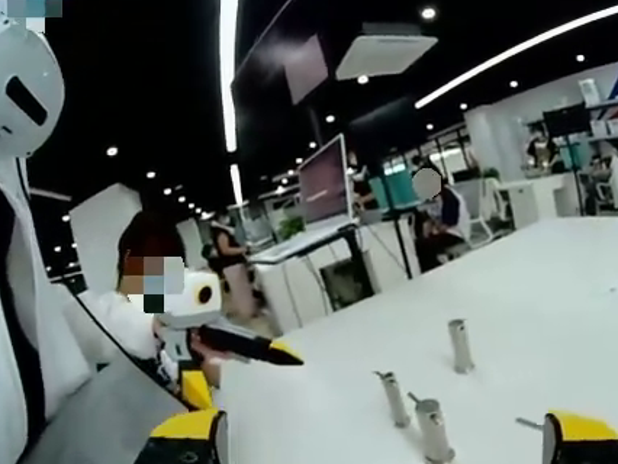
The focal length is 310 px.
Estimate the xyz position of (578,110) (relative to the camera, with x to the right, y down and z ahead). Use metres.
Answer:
(3.237, -1.770, 2.563)

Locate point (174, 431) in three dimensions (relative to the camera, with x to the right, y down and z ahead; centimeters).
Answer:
(-6.9, 8.8, 11.3)

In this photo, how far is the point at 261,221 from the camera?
507.2cm

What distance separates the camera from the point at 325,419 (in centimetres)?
30.6

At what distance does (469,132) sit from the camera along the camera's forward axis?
17.540 feet

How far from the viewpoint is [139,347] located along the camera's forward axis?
33.4 cm

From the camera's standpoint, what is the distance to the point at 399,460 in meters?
0.205

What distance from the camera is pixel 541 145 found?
11.390 ft

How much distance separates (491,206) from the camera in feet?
10.342

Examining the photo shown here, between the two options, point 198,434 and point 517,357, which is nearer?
point 198,434

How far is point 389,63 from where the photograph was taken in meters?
3.164

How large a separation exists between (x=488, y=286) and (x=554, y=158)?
166.69 inches

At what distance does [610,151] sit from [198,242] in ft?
23.899

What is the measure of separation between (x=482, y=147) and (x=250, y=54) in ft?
18.566

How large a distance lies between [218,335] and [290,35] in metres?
0.748

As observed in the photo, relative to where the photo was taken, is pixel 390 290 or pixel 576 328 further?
pixel 390 290

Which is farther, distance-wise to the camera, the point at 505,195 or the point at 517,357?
the point at 505,195

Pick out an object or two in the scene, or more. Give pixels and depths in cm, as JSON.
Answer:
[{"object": "pins", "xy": [431, 428], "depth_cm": 17.9}]
